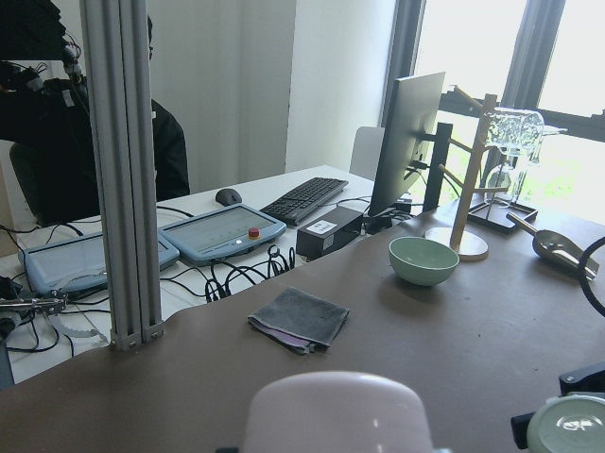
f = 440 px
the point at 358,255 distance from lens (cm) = 89.2
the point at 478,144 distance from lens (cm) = 88.4
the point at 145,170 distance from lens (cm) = 51.9
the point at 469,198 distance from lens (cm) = 90.8
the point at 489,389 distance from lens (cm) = 58.7
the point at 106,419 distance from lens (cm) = 50.3
